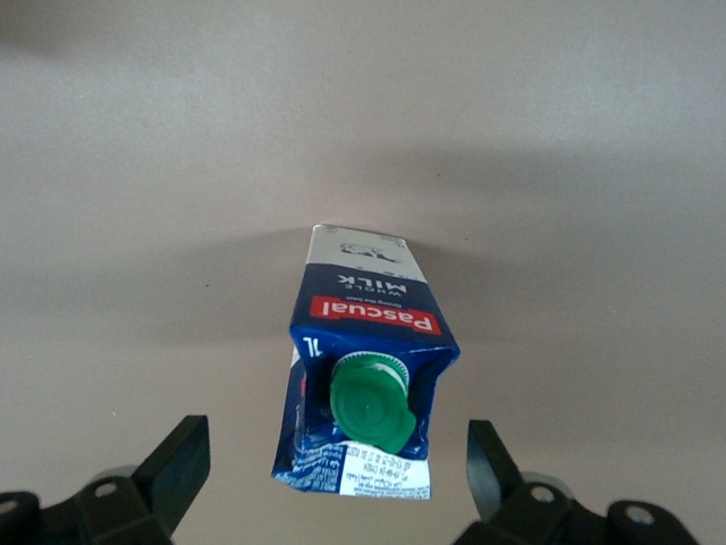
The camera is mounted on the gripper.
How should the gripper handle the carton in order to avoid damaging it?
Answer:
The gripper should hold the carton by its opposite sides with gentle, even pressure so that it is not crushed.
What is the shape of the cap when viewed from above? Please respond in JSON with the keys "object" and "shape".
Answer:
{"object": "cap", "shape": "round"}
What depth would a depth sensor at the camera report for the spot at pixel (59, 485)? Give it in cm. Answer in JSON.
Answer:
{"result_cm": 41.6}
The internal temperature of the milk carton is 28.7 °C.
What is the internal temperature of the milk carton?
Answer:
The internal temperature of the milk carton is 28.7 °C.
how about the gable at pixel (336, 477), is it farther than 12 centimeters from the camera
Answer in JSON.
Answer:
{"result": true}
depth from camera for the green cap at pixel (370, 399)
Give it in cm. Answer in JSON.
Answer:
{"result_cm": 16.5}
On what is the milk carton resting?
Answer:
The milk carton is resting on a plain, light-coloured surface.
